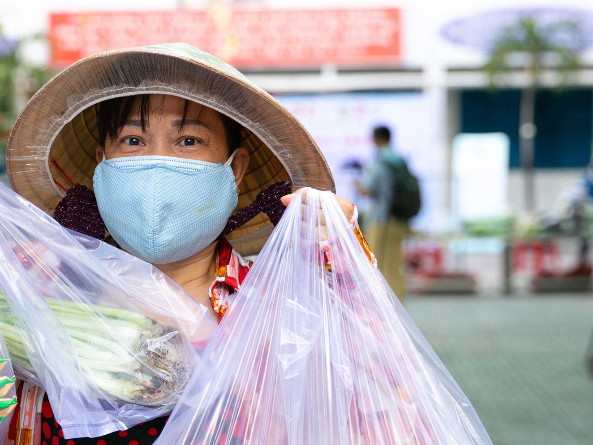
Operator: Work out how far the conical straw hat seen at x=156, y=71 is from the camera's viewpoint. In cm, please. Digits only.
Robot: 136.2
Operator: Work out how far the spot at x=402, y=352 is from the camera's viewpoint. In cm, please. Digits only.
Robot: 127.4
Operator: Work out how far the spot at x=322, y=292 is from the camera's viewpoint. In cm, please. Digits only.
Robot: 130.5
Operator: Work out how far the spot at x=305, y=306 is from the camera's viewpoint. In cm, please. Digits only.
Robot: 129.7
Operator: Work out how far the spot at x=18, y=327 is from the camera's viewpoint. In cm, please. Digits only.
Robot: 130.0
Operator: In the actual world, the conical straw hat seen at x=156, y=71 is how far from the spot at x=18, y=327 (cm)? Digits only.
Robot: 32.0
